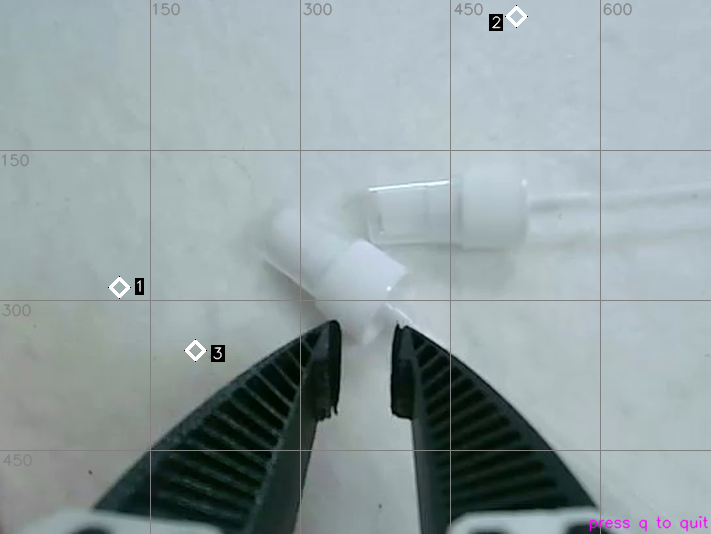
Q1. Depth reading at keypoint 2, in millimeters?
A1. 190 millimeters

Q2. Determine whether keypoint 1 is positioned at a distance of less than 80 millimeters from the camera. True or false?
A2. false

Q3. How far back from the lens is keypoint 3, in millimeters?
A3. 174 millimeters

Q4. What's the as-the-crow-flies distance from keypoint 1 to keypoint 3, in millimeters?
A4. 33 millimeters

